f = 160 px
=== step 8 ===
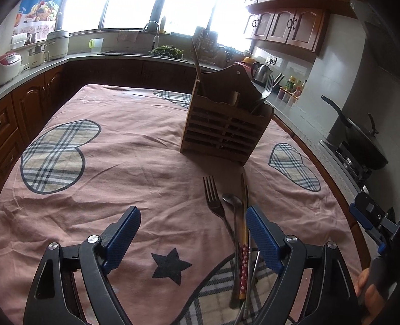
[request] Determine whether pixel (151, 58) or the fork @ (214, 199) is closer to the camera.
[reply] It's the fork @ (214, 199).
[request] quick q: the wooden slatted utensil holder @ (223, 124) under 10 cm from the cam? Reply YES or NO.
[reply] NO.
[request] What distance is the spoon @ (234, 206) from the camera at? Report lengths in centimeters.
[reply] Its depth is about 23.9 cm.
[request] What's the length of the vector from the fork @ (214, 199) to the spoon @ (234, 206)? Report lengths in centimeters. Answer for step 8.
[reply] Approximately 3.5 cm.
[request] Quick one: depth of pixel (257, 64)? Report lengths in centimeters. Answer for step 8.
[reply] 128.1 cm from the camera.
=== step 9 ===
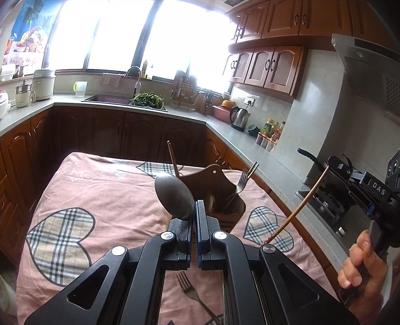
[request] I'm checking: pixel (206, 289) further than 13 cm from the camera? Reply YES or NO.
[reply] YES.
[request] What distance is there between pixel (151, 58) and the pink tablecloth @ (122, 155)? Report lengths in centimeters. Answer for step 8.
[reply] The distance is about 114.5 cm.
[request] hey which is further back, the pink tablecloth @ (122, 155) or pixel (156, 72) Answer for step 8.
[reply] My answer is pixel (156, 72).
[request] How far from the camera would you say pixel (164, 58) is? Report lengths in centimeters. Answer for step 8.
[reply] About 104.4 cm from the camera.
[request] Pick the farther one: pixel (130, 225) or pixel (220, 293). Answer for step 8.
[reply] I'd go with pixel (220, 293).
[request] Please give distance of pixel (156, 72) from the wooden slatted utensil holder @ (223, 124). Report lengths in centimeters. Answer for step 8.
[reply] Looks like 114.5 cm.
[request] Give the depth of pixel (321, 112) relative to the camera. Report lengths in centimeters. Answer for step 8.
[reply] The camera is 71.0 cm from pixel (321, 112).
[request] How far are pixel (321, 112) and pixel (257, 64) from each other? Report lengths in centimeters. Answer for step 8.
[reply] Close to 89.3 cm.
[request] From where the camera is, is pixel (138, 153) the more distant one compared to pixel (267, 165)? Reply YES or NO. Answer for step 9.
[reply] YES.
